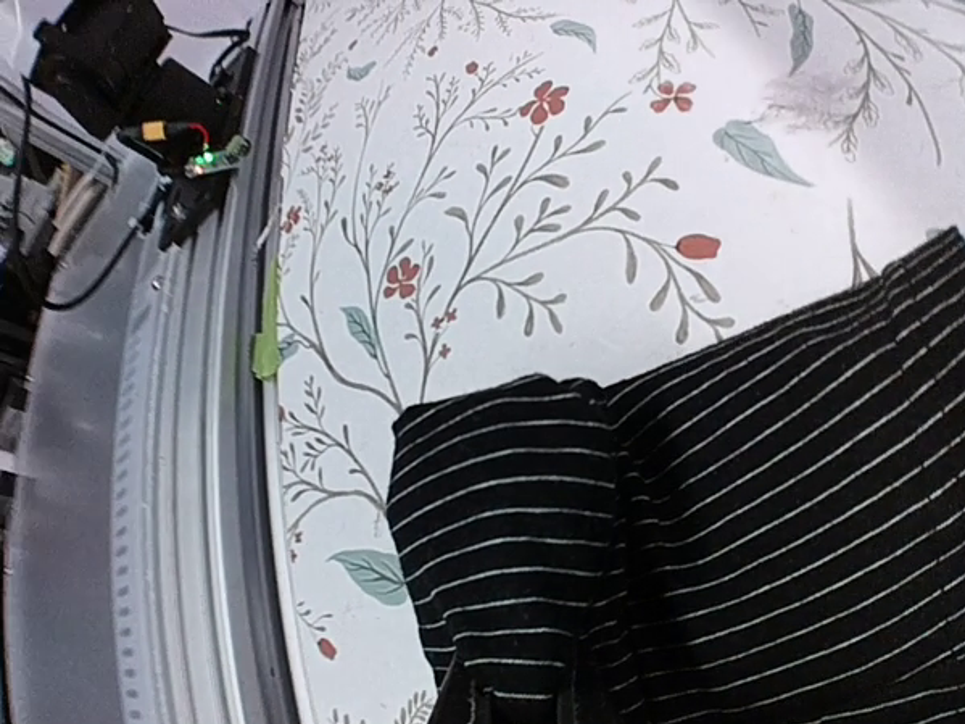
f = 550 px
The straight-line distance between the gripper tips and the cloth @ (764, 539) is 50 millimeters.
